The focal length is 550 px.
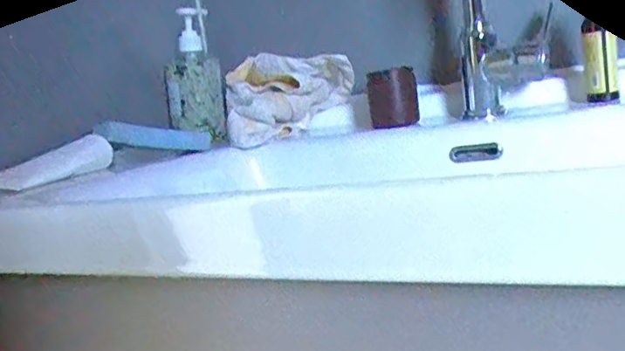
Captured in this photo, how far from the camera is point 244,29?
0.796 meters

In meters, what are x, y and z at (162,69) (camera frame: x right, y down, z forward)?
(-0.205, -0.145, 0.748)

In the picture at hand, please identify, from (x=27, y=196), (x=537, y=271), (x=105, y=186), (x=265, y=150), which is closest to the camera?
(x=537, y=271)

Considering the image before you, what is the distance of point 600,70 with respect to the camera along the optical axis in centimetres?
55.2

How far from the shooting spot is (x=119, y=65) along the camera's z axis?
58.6cm

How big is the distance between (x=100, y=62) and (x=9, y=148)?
0.383 ft

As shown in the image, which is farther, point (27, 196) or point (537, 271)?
point (27, 196)

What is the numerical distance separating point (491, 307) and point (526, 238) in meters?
0.032

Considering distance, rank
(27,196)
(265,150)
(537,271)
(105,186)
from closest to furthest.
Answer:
(537,271) < (27,196) < (105,186) < (265,150)

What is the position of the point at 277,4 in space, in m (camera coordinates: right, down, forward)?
(-0.055, -0.266, 0.852)

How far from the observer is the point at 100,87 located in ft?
1.848

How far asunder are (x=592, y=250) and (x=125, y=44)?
0.527 m

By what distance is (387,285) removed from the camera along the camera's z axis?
0.224 m

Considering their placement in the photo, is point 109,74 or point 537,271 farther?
point 109,74

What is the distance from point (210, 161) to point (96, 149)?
0.487 feet

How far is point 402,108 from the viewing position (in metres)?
0.645

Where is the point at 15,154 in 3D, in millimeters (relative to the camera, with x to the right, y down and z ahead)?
(-267, -19, 491)

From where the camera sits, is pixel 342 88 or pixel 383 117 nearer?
pixel 383 117

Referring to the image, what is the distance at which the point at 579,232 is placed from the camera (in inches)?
7.45

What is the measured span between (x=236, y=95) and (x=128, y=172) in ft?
0.568

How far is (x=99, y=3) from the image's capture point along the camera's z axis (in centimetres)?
46.7

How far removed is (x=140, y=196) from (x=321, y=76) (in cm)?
27.2

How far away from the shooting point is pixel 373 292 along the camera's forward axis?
0.228 m
